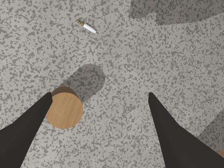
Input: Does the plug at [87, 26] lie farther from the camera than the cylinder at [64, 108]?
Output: yes
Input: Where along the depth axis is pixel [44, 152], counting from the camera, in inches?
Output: about 12.9 in
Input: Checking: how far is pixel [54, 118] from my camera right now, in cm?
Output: about 25.2 cm
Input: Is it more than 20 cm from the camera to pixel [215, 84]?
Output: yes
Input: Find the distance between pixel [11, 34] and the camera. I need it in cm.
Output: about 30.0 cm
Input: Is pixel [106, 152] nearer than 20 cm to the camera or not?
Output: no
